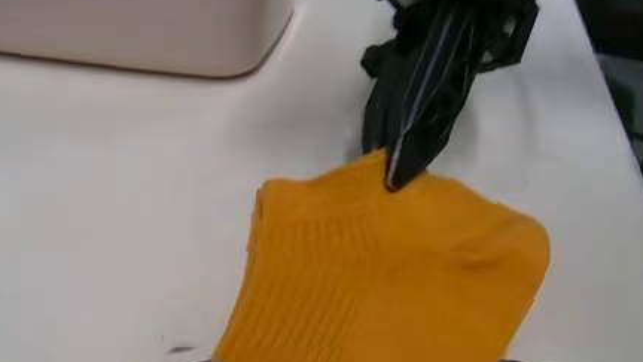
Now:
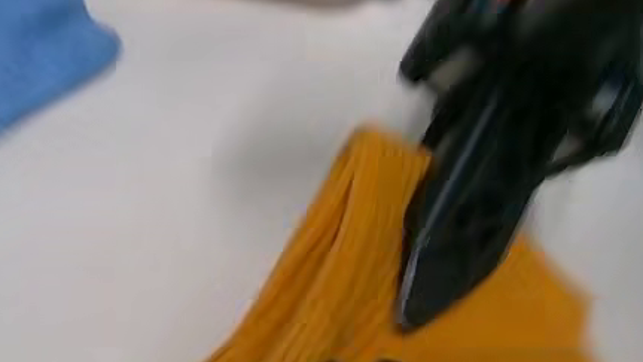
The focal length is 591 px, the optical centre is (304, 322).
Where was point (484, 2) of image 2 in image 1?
moved
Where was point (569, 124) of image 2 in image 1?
moved
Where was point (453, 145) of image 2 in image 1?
moved
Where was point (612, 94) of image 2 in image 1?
moved
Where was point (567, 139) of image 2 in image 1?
moved
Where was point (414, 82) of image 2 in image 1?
moved
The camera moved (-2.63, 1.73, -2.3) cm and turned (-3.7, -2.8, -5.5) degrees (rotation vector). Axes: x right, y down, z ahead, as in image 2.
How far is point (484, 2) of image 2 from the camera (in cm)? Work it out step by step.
Same point in image 1: it moved, so can't triangulate
Estimated depth: about 14.0 cm
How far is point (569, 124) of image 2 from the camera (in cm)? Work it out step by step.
Same point in image 1: it moved, so can't triangulate
Estimated depth: about 15.2 cm
